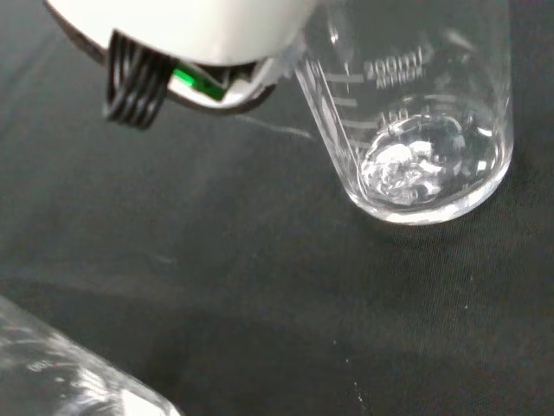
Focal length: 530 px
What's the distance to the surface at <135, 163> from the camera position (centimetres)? 28.6cm
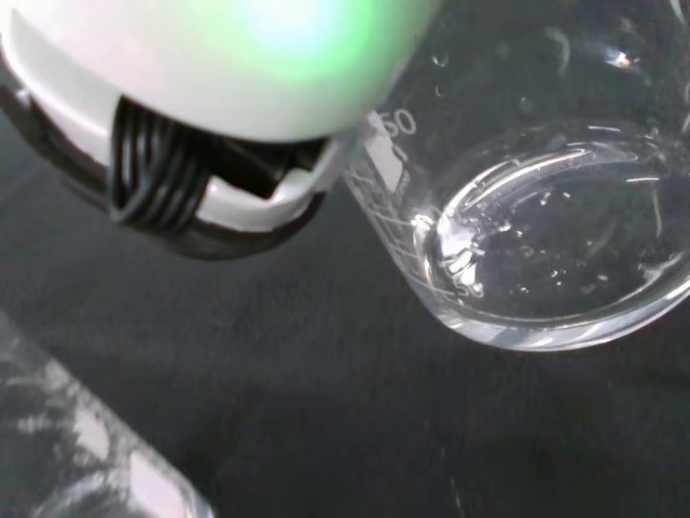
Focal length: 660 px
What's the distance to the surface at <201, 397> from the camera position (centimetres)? 20.4cm
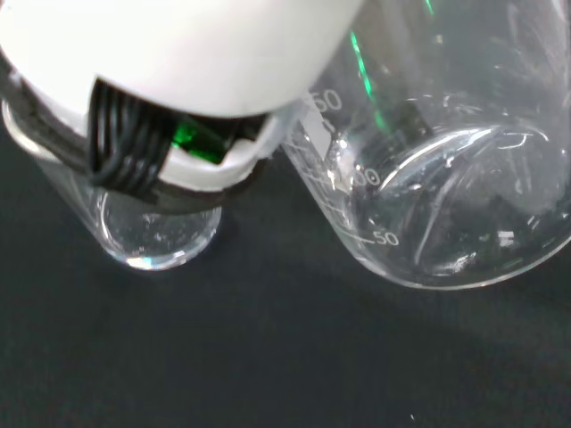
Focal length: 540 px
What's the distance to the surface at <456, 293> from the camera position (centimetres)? 26.4cm
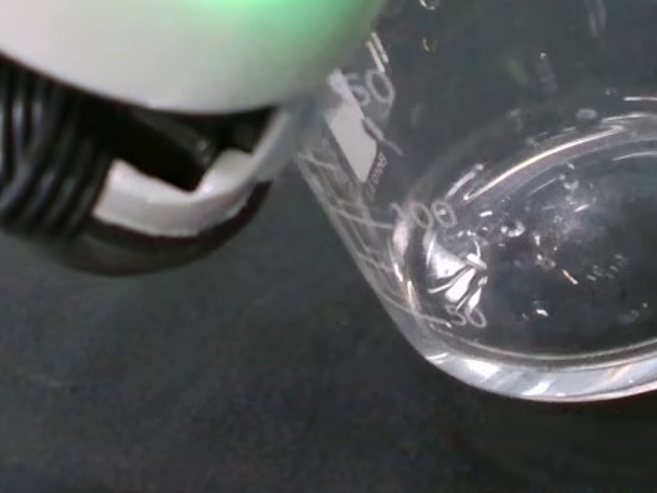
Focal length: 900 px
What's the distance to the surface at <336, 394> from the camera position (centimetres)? 15.4cm
